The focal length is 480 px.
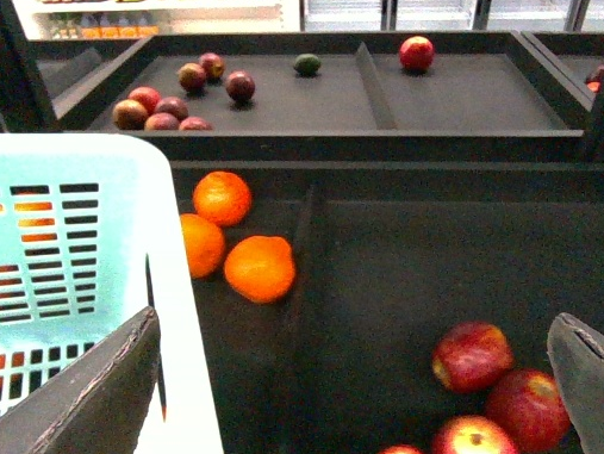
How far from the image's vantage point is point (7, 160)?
301 mm

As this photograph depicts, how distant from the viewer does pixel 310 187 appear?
0.849m

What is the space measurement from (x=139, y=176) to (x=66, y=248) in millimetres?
84

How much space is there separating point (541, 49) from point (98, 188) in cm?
103.7

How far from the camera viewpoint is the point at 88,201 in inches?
12.84

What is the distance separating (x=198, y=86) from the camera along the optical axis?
3.442 ft

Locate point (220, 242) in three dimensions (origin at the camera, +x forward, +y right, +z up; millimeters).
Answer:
(680, -115, -22)

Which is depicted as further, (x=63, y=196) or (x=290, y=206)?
(x=290, y=206)

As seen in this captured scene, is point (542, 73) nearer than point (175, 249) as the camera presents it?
No

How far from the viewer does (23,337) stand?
381 mm

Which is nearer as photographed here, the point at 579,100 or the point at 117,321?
the point at 117,321

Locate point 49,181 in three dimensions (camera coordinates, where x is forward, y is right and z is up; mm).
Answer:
(310, -164, 29)

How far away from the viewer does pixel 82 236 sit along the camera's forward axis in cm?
34.1

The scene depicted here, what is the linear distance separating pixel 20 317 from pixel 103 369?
1.187ft

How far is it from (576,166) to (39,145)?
84.8cm

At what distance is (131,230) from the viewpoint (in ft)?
1.123

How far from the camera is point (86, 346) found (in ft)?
1.351

